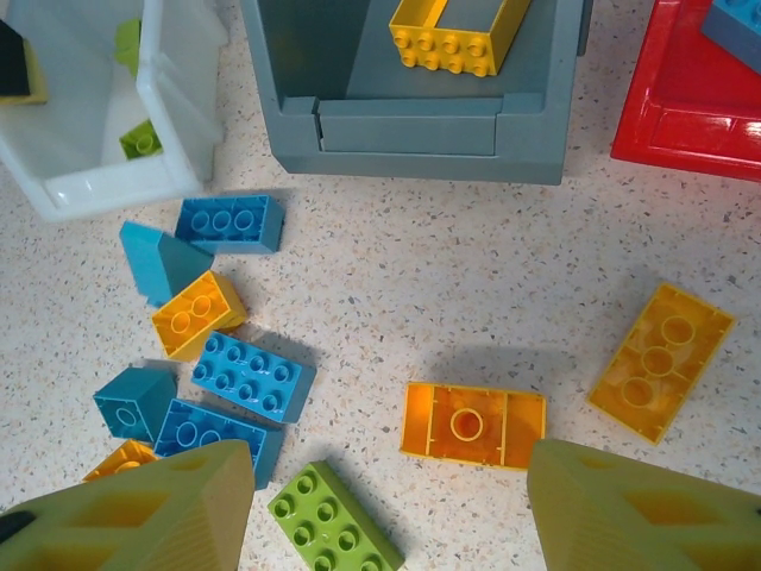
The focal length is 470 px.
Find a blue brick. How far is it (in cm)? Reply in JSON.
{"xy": [241, 225], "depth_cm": 28.6}
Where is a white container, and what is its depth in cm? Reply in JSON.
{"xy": [64, 157], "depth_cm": 32.3}
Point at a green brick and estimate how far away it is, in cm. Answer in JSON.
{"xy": [324, 520], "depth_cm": 21.9}
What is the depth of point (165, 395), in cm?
27.6
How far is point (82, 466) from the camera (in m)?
0.290
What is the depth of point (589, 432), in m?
0.216
